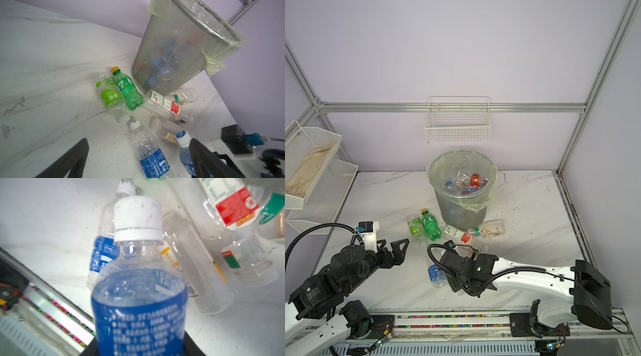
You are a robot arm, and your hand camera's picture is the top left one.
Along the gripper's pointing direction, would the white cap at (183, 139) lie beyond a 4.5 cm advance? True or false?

True

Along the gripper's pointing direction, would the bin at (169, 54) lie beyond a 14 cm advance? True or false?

True

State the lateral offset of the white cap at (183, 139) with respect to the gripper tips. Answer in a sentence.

For the fingers to line up with the white cap at (183, 139), the hand should shift 107 mm right.

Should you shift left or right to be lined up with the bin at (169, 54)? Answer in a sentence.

Horizontally, the bin at (169, 54) is offset from the gripper to the right.

